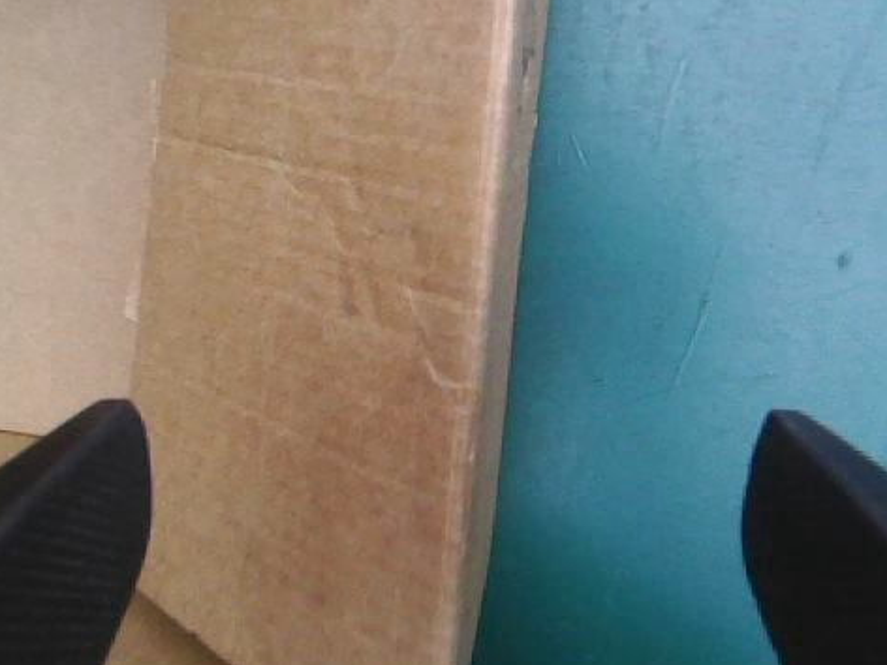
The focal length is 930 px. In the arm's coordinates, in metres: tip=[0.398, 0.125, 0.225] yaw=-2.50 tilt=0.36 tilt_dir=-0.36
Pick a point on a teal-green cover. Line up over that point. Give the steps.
Teal-green cover: at (778, 104)
Where the gripper would land: (542, 310)
Offset right in the image ≈ 0.061 m
Offset up in the image ≈ 0.060 m
Image right, in the arm's axes = (cos(yaw), sin(yaw)) = (cos(-2.50), sin(-2.50)) = (-0.801, -0.598)
Image up, in the arm's axes = (-sin(yaw), cos(yaw)) = (0.598, -0.801)
Move = offset right · image right + offset up · image up = 0.061 · (-0.801, -0.598) + 0.060 · (0.598, -0.801) = (-0.013, -0.085) m
Goal = tip + move = (0.398, 0.125) + (-0.013, -0.085) = (0.385, 0.040) m
Length of the move = √((-0.013)² + (-0.085)²) = 0.086 m
Already lined up (within 0.02 m)? 0.086 ≥ 0.02, so no
